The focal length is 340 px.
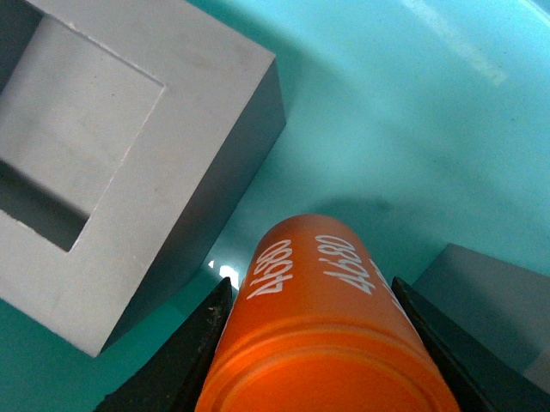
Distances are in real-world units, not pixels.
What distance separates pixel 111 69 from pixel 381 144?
4.53 inches

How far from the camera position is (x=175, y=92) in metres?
0.085

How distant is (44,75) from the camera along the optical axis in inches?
3.95

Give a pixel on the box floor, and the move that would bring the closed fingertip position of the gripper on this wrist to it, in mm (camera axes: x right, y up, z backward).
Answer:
(386, 111), offset (44, 69, -58)

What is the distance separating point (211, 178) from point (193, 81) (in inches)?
0.98

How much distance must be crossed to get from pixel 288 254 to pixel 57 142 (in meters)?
0.076

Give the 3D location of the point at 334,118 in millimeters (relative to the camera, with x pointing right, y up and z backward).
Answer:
(28, 43, -160)

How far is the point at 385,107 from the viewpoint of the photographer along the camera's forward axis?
0.159 meters

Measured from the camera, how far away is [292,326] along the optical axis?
0.061 meters

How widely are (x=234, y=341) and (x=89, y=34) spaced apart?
8.2 cm

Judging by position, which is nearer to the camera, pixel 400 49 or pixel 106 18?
pixel 106 18

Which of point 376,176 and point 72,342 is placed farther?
point 376,176

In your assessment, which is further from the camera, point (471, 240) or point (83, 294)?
point (471, 240)

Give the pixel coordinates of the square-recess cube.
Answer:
(111, 145)

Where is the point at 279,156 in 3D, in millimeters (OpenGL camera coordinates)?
(2, 25, -162)

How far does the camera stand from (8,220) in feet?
0.290

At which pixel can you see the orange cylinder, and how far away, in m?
[322,326], 0.059 m

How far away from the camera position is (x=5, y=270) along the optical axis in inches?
3.47

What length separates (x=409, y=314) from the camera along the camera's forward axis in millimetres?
85

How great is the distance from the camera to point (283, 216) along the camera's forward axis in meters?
0.163
